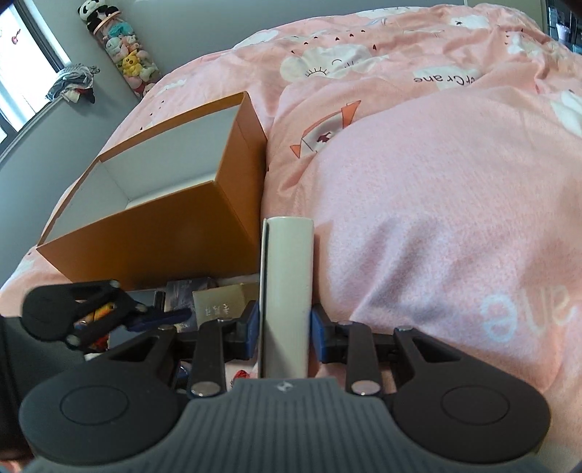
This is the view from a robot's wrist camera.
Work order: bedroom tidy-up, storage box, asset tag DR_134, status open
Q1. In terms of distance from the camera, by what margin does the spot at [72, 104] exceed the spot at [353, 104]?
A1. 89.7 centimeters

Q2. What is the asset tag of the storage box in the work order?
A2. DR_134

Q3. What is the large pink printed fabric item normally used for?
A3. Covering a bed and keeping warm

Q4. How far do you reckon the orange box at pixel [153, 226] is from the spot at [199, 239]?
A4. 4.5 centimeters

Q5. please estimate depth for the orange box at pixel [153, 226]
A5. 22.5 centimeters

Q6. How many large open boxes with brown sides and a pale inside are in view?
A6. One

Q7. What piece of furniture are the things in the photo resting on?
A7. A bed

